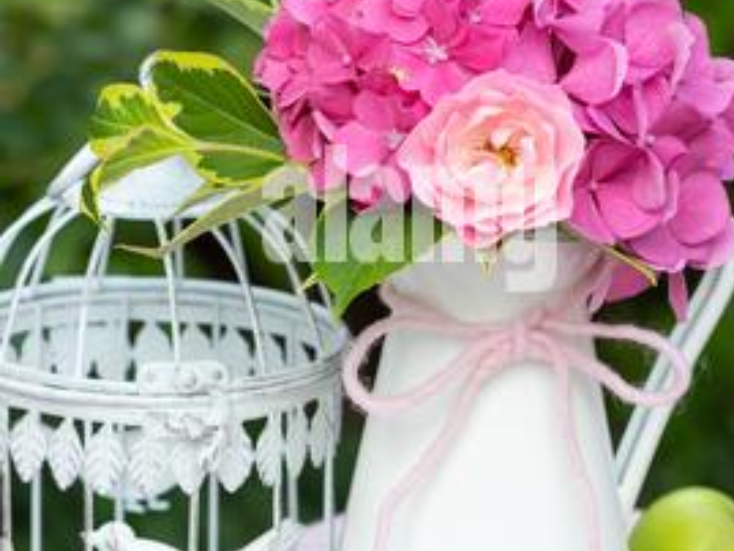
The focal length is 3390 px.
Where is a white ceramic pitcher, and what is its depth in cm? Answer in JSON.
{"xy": [497, 538], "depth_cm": 120.1}
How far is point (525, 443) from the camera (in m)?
1.203
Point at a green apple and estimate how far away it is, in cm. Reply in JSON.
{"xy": [694, 546], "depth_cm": 133.2}
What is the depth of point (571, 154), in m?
1.141
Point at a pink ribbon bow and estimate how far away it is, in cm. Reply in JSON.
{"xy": [478, 372], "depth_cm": 119.8}
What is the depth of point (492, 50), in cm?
114.8
